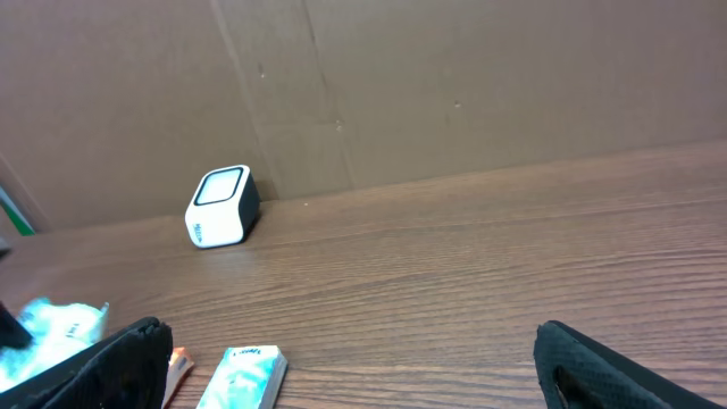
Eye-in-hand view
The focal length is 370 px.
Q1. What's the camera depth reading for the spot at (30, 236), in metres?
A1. 0.83 meters.

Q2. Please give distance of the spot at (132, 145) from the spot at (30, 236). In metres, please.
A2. 0.38 meters.

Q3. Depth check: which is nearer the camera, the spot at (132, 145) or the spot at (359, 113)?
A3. The spot at (359, 113).

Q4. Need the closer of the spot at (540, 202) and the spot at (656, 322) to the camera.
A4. The spot at (656, 322).

